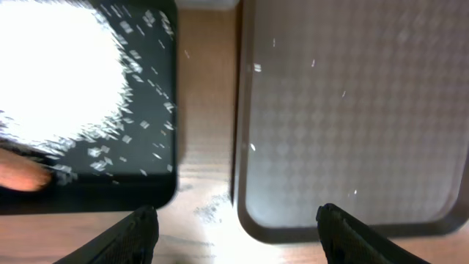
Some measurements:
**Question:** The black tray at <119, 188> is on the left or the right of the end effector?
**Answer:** Left

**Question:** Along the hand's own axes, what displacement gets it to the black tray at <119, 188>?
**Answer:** Left by 11.7 cm, down by 8.3 cm, forward by 11.9 cm

